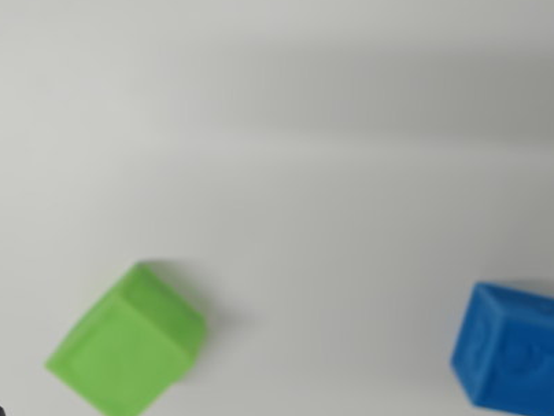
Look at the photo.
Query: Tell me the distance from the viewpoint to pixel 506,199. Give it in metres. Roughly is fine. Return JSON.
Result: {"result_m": 0.39}
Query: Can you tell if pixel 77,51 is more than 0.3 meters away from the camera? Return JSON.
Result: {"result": true}
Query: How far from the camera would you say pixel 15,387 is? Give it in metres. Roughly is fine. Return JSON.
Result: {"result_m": 0.42}
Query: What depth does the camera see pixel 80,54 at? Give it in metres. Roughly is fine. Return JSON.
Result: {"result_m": 0.38}
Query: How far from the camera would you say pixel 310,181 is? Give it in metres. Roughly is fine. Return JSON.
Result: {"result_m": 0.39}
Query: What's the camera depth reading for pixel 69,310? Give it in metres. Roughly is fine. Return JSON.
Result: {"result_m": 0.41}
